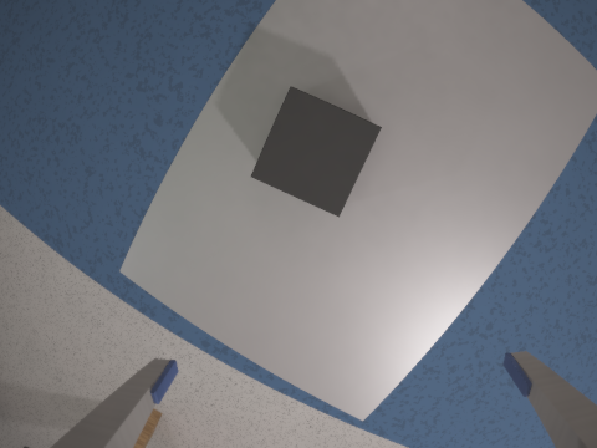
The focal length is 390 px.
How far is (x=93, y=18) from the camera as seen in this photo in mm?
319

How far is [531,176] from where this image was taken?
0.308 meters

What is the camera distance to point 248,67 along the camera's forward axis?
1.036 feet

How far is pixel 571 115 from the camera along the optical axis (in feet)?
0.949

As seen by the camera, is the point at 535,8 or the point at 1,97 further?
the point at 1,97

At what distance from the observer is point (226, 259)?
0.356 meters

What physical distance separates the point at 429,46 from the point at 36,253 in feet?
5.295

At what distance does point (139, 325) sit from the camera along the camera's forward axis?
1.351 meters

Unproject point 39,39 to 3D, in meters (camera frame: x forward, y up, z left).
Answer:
(0.329, 0.201, 0.292)

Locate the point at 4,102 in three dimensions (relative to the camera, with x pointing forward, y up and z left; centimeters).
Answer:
(34.9, 13.9, 35.0)

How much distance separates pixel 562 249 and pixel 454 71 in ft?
0.671

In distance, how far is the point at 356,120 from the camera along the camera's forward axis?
268mm

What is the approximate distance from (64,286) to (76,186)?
1268 mm

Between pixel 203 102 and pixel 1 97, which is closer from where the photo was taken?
pixel 203 102

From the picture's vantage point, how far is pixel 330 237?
341 mm

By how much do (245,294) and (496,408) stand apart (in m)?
0.310
